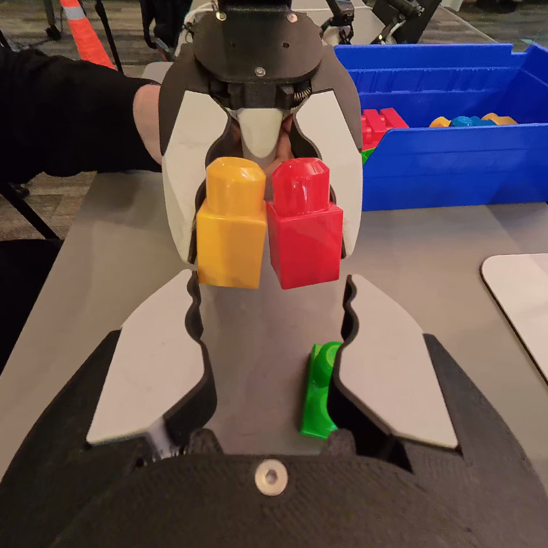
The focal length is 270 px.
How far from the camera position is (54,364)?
0.212m

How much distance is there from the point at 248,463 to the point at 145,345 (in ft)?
0.162

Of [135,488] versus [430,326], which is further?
[430,326]

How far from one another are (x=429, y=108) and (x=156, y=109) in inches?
15.67

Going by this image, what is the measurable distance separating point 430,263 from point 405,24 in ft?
3.527

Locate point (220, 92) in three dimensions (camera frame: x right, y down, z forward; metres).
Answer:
(-0.031, -0.104, 0.162)

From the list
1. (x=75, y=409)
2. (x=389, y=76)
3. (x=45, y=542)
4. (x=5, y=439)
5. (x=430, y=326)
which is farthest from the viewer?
(x=389, y=76)

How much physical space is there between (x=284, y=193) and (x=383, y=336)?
0.072 meters

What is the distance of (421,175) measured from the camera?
289 mm

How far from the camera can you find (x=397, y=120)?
394mm

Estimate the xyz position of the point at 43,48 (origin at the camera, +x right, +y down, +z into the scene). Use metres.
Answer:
(-2.286, -2.226, 2.780)

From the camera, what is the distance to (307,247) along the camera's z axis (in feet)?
0.415

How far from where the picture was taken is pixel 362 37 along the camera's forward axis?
0.989 m

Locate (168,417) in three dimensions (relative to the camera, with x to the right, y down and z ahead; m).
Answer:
(-0.025, 0.034, 0.062)

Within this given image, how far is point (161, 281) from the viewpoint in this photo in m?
0.263

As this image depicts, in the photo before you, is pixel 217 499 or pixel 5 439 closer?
pixel 217 499

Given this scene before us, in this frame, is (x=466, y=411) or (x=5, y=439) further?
(x=5, y=439)

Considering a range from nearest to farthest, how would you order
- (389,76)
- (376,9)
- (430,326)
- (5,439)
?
(5,439) < (430,326) < (389,76) < (376,9)

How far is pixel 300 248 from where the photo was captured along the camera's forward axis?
0.126 meters

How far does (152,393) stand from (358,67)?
1.526 feet

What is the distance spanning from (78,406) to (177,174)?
111mm

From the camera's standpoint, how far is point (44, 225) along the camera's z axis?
0.793 meters

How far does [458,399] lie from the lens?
0.068 m
